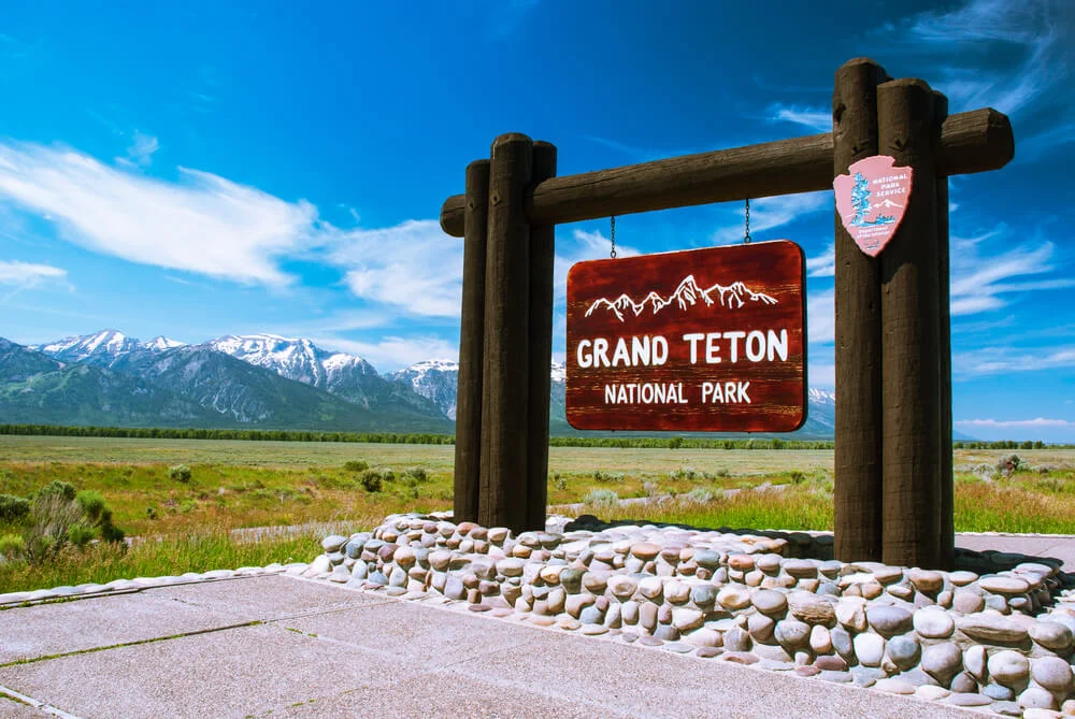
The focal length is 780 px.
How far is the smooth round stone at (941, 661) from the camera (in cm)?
467.2
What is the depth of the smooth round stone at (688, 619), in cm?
564.1
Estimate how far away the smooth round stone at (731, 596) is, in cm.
560.2
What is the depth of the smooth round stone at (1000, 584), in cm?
522.7
